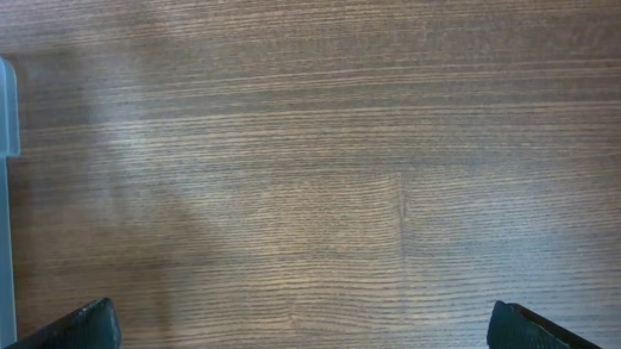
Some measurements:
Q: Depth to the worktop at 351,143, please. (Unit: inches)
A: Somewhere near 10.1 inches.
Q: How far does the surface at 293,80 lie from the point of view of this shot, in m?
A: 0.261 metres from the camera.
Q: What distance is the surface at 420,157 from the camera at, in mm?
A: 256 millimetres.
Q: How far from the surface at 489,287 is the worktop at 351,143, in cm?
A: 13.1 centimetres or so.
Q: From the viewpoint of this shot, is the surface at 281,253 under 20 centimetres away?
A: no
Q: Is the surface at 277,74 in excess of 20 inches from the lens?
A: no
